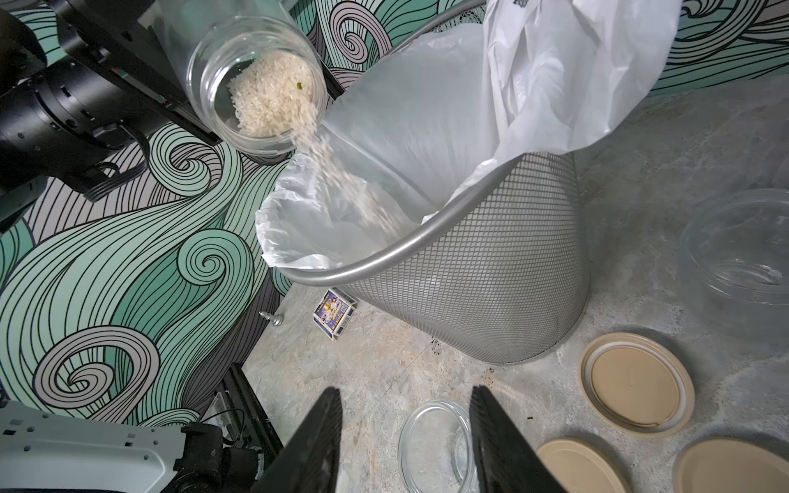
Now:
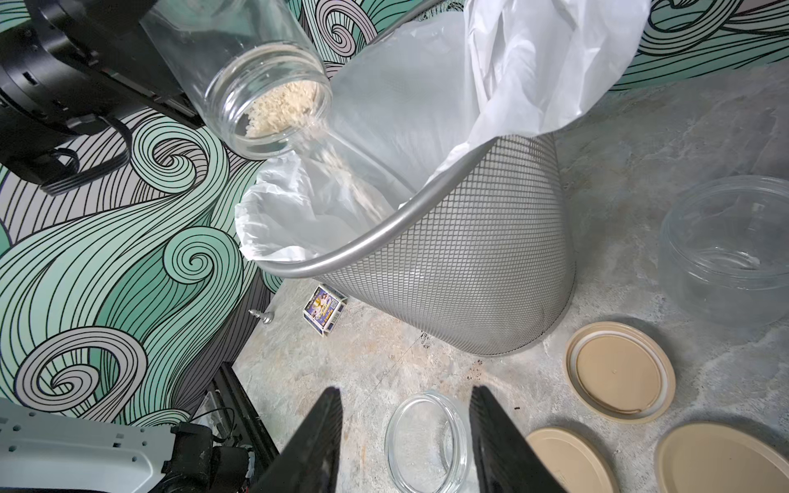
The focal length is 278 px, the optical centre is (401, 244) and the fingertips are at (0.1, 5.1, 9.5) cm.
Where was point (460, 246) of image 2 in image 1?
[481, 257]
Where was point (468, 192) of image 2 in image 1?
[492, 205]
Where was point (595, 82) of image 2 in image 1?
[623, 100]
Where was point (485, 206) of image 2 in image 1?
[508, 218]
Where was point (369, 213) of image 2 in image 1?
[384, 220]
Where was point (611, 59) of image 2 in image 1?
[639, 77]
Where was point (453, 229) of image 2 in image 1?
[475, 241]
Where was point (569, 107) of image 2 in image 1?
[597, 124]
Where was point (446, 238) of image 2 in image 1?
[468, 249]
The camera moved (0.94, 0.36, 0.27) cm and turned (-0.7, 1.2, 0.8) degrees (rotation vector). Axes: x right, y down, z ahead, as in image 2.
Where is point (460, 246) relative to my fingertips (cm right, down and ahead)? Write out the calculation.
In image 1: (481, 257)
Lens distortion: small
Without the rotation = (481, 257) rotated by (0.7, -1.2, -0.8) degrees = (475, 252)
Disparity in x = 475 - 460 = 15 px
Pixels from centre = 475 - 401 = 74 px
Depth = (focal length * move right - pixels from centre * move ahead) / disparity = (278 * 0.94 - 74 * 0.27) / 15 = (261.32 - 19.98) / 15 = 241.34 / 15 = 16.1 cm
Right of the camera = (x - centre x) * depth / focal length = (460 - 401) * 16.1 / 278 = 3.4 cm
Down from the camera = (y - centre y) * depth / focal length = (246 - 244) * 16.1 / 278 = 0.1 cm
Offset = (right, down, depth) - fingertips = (3.4, 0.1, 16.1) - (0.1, 5.1, 9.5) = (3.3, -5.0, 6.6) cm
Is that point where the fingertips would close? no
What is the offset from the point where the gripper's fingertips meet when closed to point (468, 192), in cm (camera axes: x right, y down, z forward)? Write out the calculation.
In image 1: (492, 205)
Lens distortion: small
Without the rotation = (492, 205) rotated by (0.7, -1.2, -0.8) degrees = (485, 201)
Disparity in x = 485 - 468 = 17 px
Pixels from centre = 485 - 401 = 84 px
Depth = (focal length * move right - pixels from centre * move ahead) / disparity = (278 * 0.94 - 84 * 0.27) / 17 = (261.32 - 22.68) / 17 = 238.64 / 17 = 14.0 cm
Right of the camera ≈ 3.4 cm
Down from the camera ≈ -2.4 cm
Offset = (right, down, depth) - fingertips = (3.4, -2.4, 14.0) - (0.1, 5.1, 9.5) = (3.3, -7.5, 4.5) cm
Is that point where the fingertips would close? no
